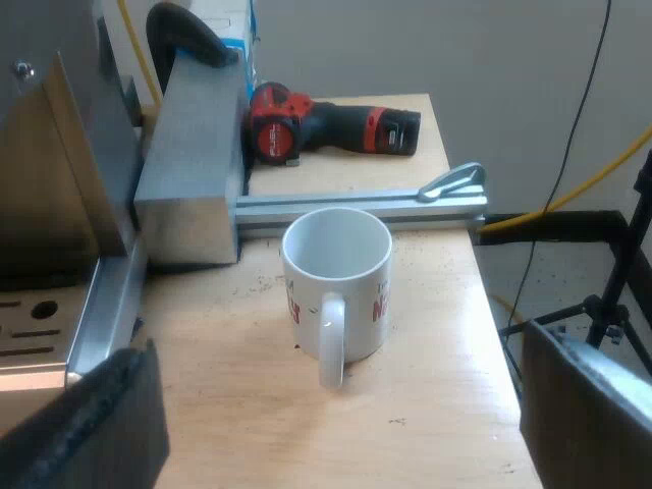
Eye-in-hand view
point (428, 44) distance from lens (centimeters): 122.9
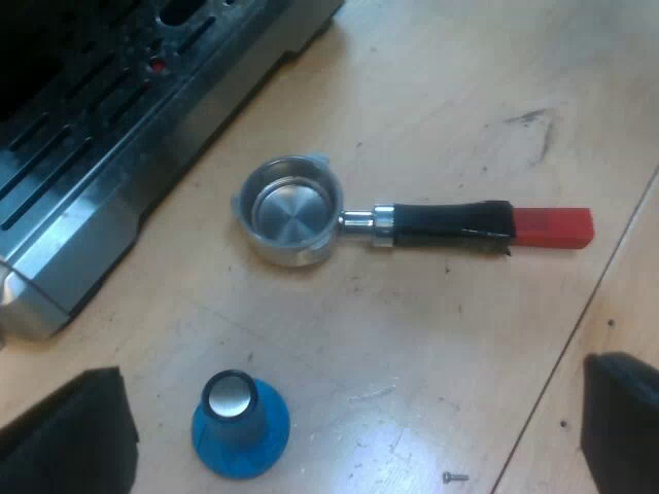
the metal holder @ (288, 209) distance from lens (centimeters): 36.6
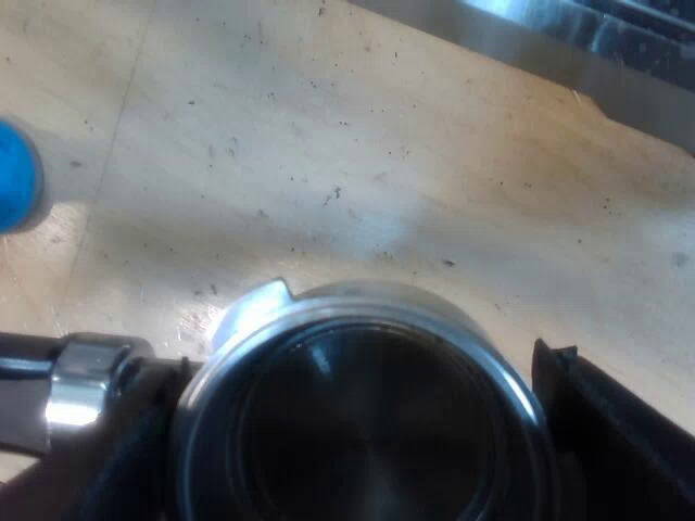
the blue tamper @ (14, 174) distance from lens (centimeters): 26.5
